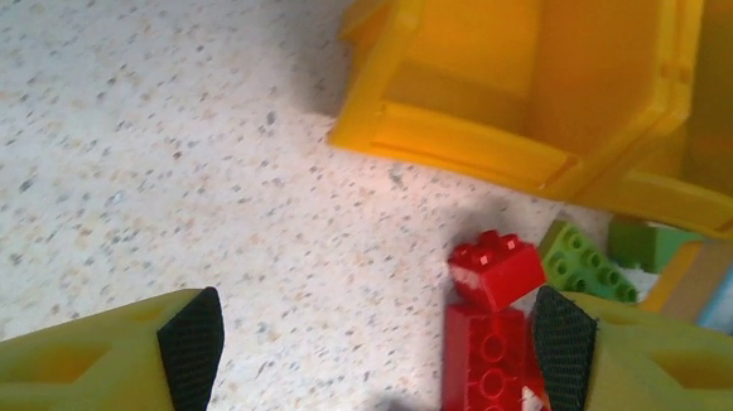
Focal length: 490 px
Where does the orange-yellow double bin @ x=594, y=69 sit, left or right, with respect to the gripper? Reply in plain English.

It's right for the orange-yellow double bin.

Estimate the camera's range to the orange-yellow double bin. Reply in plain English.

I'd estimate 230 mm.

What lateral offset do the fingertips have to make up to be aligned with the lime green brick @ x=637, y=243? Reply in plain English.

Maybe 139 mm to the right.

Tell me the along-axis distance from the gripper's tips to the lime green brick @ x=637, y=243. Reply in plain English.

142 mm forward.

